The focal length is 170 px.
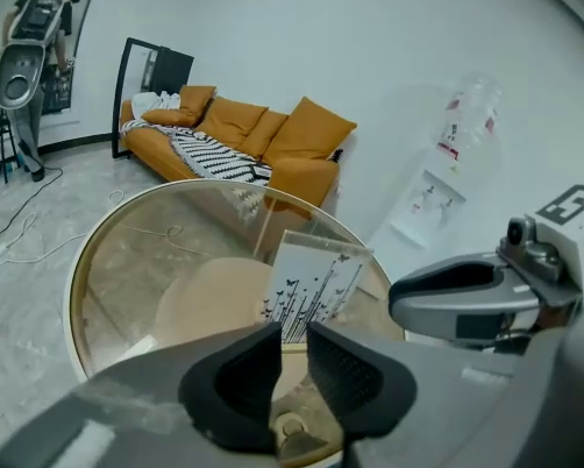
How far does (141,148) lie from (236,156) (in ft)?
2.287

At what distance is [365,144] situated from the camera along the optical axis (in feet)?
2.954

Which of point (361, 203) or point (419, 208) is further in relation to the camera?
point (361, 203)

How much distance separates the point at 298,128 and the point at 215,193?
69.6 cm

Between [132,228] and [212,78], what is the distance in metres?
1.609

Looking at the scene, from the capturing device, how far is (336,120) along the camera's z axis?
33.27 inches

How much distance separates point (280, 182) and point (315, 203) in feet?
1.602

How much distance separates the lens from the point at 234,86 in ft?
3.537

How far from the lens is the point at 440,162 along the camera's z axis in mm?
558

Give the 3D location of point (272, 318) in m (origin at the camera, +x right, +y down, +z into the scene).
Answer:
(-0.018, 0.079, 0.155)

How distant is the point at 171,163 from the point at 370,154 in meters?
1.068

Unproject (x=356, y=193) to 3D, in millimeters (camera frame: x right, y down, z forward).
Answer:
(399, -248, 1033)

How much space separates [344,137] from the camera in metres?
0.877

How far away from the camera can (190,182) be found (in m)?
0.391

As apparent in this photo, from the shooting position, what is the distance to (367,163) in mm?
938

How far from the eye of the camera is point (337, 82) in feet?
2.669

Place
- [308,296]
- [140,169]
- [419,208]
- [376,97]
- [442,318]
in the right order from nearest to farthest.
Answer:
[442,318]
[308,296]
[419,208]
[376,97]
[140,169]

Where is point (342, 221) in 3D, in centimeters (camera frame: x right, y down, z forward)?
(33.7, -8.1, 114.2)

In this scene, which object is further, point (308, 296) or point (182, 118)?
point (182, 118)

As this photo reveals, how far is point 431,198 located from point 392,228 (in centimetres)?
21.7

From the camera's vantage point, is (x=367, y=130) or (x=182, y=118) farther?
(x=182, y=118)

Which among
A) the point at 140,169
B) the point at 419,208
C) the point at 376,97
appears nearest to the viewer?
the point at 419,208

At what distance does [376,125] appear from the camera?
83.2cm
